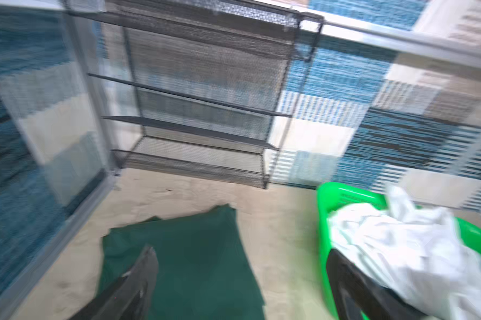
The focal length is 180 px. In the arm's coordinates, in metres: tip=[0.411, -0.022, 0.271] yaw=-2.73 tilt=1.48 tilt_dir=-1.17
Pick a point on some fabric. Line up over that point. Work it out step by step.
Fabric: pixel (207, 287)
Where the gripper would land: below the picture
Error right in the picture ~ -0.018 m
Error up in the picture ~ 0.088 m
Picture right, in the arm's axes = (cos(yaw), sin(yaw)) = (cos(-2.73), sin(-2.73)) = (-0.916, -0.400)
Picture up, in the arm's axes = (-sin(yaw), cos(yaw)) = (0.400, -0.916)
Move = error right * picture right + error up * picture up = -0.018 * (-0.916, -0.400) + 0.088 * (0.400, -0.916) = (0.052, -0.073) m
Goal = tip + move = (0.411, -0.022) + (0.052, -0.073) = (0.463, -0.095) m
Length of the move = sqrt(0.052**2 + (-0.073)**2) = 0.090 m
Lined up before moving (within 0.02 m)? 0.090 >= 0.02, so no
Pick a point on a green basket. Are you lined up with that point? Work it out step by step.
Green basket: pixel (336, 195)
Where the gripper would land: below the picture
Error right in the picture ~ 0.254 m
Error up in the picture ~ 0.256 m
Picture right, in the arm's axes = (cos(yaw), sin(yaw)) = (cos(-2.73), sin(-2.73)) = (-0.916, -0.400)
Picture up, in the arm's axes = (-sin(yaw), cos(yaw)) = (0.400, -0.916)
Move = error right * picture right + error up * picture up = 0.254 * (-0.916, -0.400) + 0.256 * (0.400, -0.916) = (-0.130, -0.336) m
Goal = tip + move = (0.411, -0.022) + (-0.130, -0.336) = (0.281, -0.358) m
Length of the move = sqrt((-0.130)**2 + (-0.336)**2) = 0.360 m
Lined up (within 0.02 m)? 0.360 >= 0.02, so no
